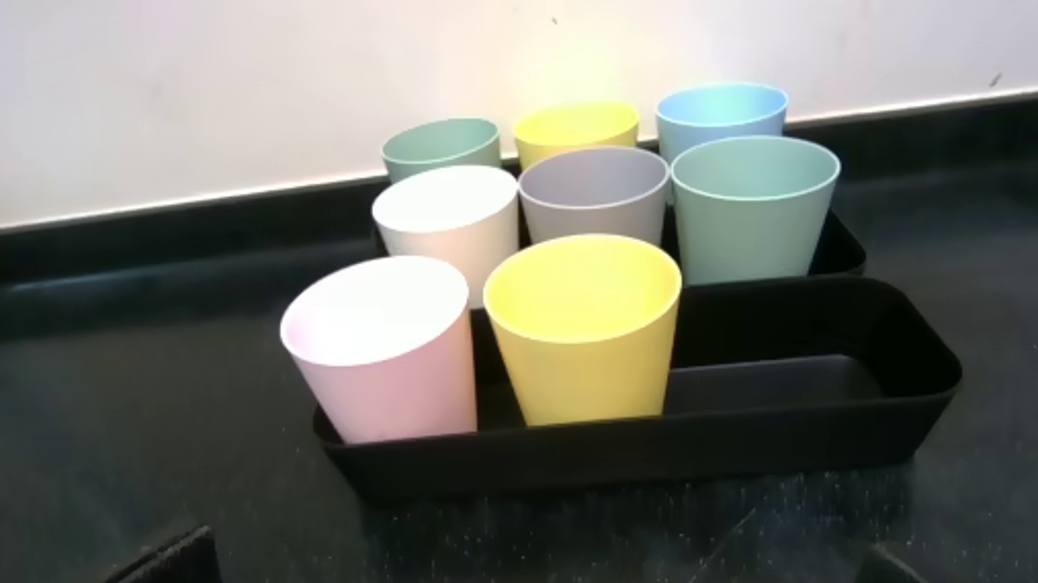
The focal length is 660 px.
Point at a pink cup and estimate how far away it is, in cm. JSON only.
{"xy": [375, 324], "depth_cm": 31.2}
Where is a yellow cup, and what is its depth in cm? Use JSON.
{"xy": [580, 295], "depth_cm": 31.6}
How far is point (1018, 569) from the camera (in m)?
0.23
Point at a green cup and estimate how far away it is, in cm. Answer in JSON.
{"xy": [756, 181], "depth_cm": 36.9}
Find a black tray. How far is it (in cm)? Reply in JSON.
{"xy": [815, 369], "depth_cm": 33.0}
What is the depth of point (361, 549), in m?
0.29
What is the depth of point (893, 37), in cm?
45.1
